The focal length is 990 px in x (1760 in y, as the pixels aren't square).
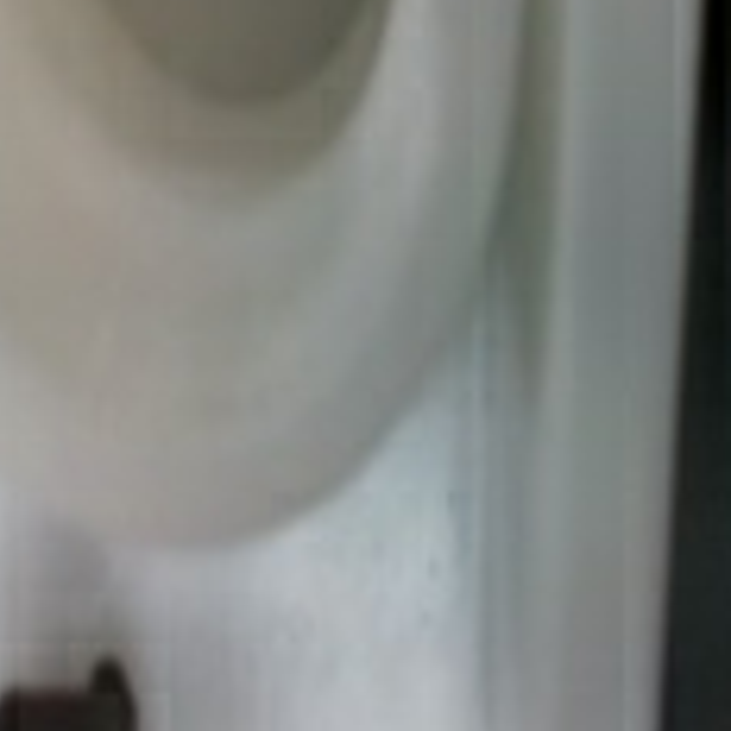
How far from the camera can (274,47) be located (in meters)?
0.083

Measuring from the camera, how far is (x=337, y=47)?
0.083 metres

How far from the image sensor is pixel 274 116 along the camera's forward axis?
0.273 feet

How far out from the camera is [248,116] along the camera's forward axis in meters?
0.083

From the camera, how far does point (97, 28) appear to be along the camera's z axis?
82 millimetres

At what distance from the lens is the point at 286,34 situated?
0.270 feet

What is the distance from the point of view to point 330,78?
0.271 feet

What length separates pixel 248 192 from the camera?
0.080 m
